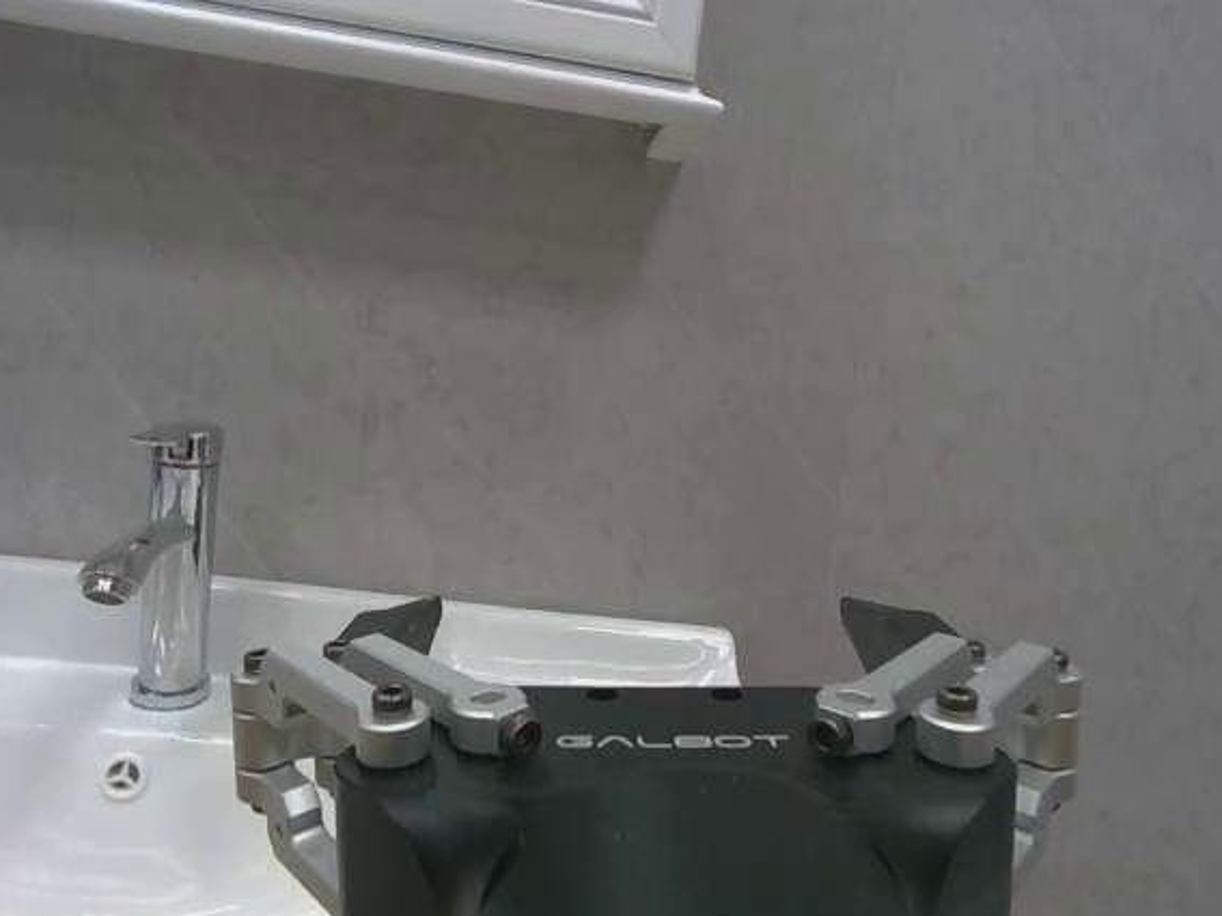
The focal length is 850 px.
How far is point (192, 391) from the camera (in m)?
0.633
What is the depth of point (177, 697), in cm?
56.4
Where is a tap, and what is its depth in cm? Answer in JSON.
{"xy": [188, 455], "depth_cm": 54.6}
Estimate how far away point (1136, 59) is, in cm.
69.9
